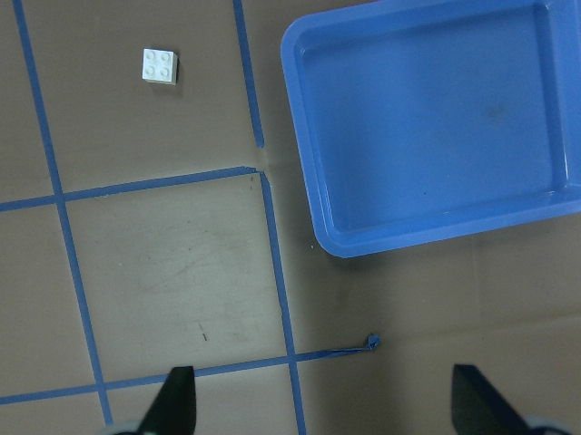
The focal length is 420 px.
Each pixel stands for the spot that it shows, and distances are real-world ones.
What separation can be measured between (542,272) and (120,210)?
516 mm

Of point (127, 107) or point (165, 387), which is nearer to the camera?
point (165, 387)

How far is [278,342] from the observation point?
1.710 ft

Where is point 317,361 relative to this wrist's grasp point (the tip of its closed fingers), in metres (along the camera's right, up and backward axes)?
(0.018, -0.120, -0.366)

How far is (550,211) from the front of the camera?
477mm

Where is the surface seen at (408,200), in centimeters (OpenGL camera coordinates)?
(13.8, 2.2, -50.0)

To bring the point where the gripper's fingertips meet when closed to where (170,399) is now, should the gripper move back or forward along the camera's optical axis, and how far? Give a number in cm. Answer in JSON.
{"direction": "back", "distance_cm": 4.0}

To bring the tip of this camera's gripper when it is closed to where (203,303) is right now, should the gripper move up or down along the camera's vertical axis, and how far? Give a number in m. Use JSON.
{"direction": "down", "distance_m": 0.045}

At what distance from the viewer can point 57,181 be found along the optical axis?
1.603ft

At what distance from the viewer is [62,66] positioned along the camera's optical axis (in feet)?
1.549

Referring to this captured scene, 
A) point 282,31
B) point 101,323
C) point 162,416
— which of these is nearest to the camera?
point 162,416

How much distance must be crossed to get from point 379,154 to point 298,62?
13.8cm

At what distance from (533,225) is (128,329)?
0.508 m

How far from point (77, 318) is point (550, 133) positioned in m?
0.607

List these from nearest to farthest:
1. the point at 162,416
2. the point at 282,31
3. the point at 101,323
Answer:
the point at 162,416
the point at 282,31
the point at 101,323

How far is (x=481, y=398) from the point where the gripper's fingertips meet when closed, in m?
0.057

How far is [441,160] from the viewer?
1.623 ft

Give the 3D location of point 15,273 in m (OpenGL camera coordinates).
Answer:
(-0.331, -0.065, -0.501)

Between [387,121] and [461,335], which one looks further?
[461,335]

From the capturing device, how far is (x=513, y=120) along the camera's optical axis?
0.490m

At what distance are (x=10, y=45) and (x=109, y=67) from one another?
0.366 feet

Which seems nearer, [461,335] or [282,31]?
[282,31]

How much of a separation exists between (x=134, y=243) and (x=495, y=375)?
1.569 feet

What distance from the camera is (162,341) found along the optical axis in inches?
20.37

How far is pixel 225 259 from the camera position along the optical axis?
0.506 metres

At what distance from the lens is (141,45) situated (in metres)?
0.472

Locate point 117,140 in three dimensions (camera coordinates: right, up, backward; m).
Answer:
(-0.202, 0.090, -0.484)
